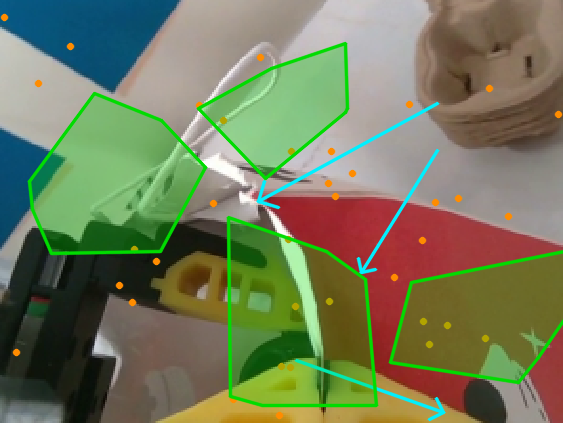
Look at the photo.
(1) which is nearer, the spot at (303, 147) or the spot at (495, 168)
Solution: spot at (495, 168)
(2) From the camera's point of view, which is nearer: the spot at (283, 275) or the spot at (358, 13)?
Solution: spot at (283, 275)
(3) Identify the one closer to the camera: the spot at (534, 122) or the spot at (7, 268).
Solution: spot at (534, 122)
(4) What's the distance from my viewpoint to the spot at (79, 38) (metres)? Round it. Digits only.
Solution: 0.65
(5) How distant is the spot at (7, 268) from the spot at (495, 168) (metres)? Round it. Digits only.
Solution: 0.73
